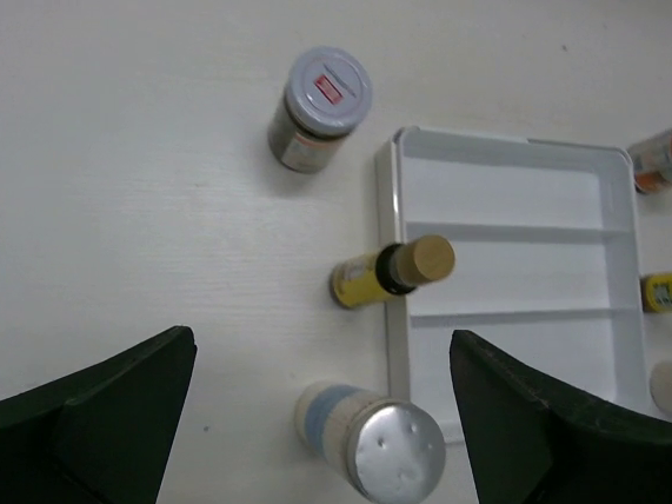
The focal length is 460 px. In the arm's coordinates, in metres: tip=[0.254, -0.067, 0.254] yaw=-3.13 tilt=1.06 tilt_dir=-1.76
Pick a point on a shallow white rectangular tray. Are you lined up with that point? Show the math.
Shallow white rectangular tray: pixel (534, 214)
Where the gripper would land if lowered straight down: (233, 347)
Offset right in the picture ≈ 0.301 m
Offset up in the picture ≈ 0.137 m
Picture right, in the arm's axes = (cos(yaw), sin(yaw)) = (cos(-3.13), sin(-3.13)) = (-1.000, -0.012)
Picture up, in the arm's axes = (-sin(yaw), cos(yaw)) = (0.012, -1.000)
Move = offset right · picture right + offset up · picture up = 0.301 · (-1.000, -0.012) + 0.137 · (0.012, -1.000) = (-0.299, -0.141) m
Goal = tip + move = (0.254, -0.067) + (-0.299, -0.141) = (-0.045, -0.208) m
Distance to move = √((-0.299)² + (-0.141)²) = 0.331 m
Lined up (within 0.02 m)? 0.331 ≥ 0.02, so no
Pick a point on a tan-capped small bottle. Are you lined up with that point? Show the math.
Tan-capped small bottle: pixel (387, 273)
Where the gripper would land if lowered straight down: (233, 347)
Offset right in the picture ≈ 0.088 m
Offset up in the picture ≈ 0.048 m
Picture right, in the arm's axes = (cos(yaw), sin(yaw)) = (cos(-3.13), sin(-3.13)) = (-1.000, -0.012)
Picture up, in the arm's axes = (-sin(yaw), cos(yaw)) = (0.012, -1.000)
Move = offset right · picture right + offset up · picture up = 0.088 · (-1.000, -0.012) + 0.048 · (0.012, -1.000) = (-0.087, -0.049) m
Goal = tip + move = (0.254, -0.067) + (-0.087, -0.049) = (0.167, -0.116) m
Distance to move = √((-0.087)² + (-0.049)²) = 0.100 m
Lined up (within 0.02 m)? 0.100 ≥ 0.02, so no
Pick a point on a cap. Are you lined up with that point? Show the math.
Cap: pixel (327, 93)
Where the gripper would land if lowered straight down: (233, 347)
Offset right in the picture ≈ 0.048 m
Offset up in the picture ≈ 0.175 m
Picture right, in the arm's axes = (cos(yaw), sin(yaw)) = (cos(-3.13), sin(-3.13)) = (-1.000, -0.012)
Picture up, in the arm's axes = (-sin(yaw), cos(yaw)) = (0.012, -1.000)
Move = offset right · picture right + offset up · picture up = 0.048 · (-1.000, -0.012) + 0.175 · (0.012, -1.000) = (-0.046, -0.176) m
Goal = tip + move = (0.254, -0.067) + (-0.046, -0.176) = (0.208, -0.243) m
Distance to move = √((-0.046)² + (-0.176)²) = 0.182 m
Lined up (within 0.02 m)? 0.182 ≥ 0.02, so no
